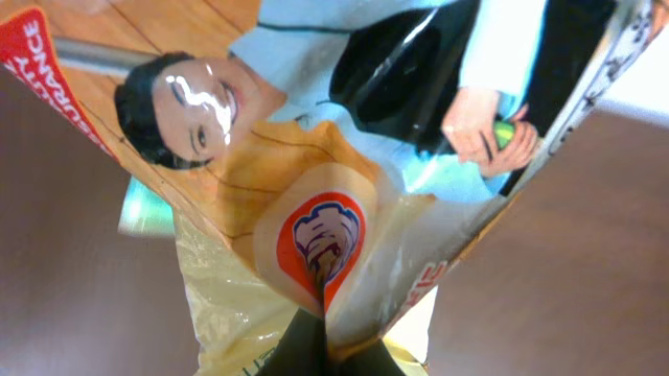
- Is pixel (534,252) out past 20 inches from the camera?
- Nope
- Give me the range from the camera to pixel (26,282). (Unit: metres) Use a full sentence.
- The distance between the lens and pixel (26,282) is 0.286 metres.
